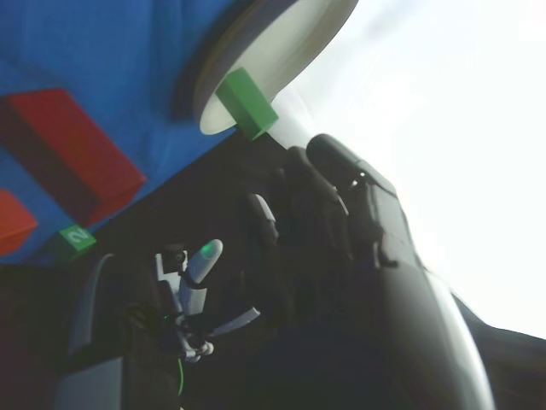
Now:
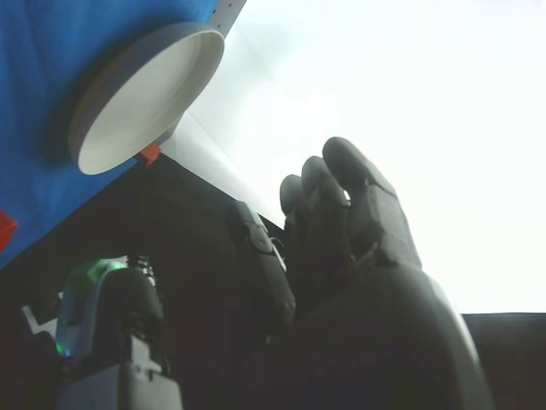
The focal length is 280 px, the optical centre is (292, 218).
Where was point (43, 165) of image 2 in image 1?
[168, 119]
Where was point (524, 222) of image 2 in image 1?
out of view
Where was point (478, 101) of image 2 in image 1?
out of view
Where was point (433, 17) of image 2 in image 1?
out of view
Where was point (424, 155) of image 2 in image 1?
out of view
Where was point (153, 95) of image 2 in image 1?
[273, 55]
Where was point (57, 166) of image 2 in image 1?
[179, 122]
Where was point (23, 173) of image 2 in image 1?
[151, 125]
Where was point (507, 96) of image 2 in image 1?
out of view
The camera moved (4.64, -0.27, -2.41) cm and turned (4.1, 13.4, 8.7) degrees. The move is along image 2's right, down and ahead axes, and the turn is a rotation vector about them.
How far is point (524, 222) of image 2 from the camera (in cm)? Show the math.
Same point in image 1: out of view, so can't triangulate
Estimated depth ≈ 47.9 cm
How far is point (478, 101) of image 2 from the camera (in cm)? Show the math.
Same point in image 1: out of view, so can't triangulate
Estimated depth ≈ 37.6 cm
